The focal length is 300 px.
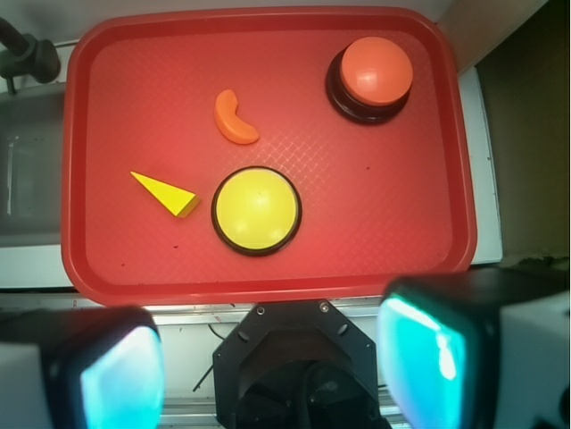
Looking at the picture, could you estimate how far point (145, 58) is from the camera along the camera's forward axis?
304 millimetres

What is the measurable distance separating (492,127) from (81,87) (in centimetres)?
44.2

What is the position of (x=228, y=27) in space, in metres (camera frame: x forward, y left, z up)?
(0.304, 0.045, 0.204)

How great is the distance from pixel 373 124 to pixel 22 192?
382 millimetres

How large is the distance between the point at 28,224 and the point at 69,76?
0.533 ft

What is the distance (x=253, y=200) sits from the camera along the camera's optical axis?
0.849 ft

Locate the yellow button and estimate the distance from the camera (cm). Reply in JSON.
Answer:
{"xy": [257, 211], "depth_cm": 25.9}

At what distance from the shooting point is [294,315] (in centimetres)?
26.9

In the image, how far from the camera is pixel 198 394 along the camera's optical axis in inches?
11.08

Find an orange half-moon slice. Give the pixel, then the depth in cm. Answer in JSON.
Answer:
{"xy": [234, 118], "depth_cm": 28.4}

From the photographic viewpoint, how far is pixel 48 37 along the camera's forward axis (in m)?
0.31

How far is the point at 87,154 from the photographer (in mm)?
295

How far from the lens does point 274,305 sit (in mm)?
274

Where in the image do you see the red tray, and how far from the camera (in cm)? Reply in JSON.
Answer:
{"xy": [374, 232], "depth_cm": 29.3}

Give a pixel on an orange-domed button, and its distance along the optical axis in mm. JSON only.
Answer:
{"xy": [372, 77], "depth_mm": 266}

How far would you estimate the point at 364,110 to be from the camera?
0.923 ft

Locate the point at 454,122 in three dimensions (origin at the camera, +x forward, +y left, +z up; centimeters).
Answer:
(29.3, -18.9, 9.9)

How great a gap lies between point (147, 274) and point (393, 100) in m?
0.29

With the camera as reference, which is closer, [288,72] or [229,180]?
[229,180]
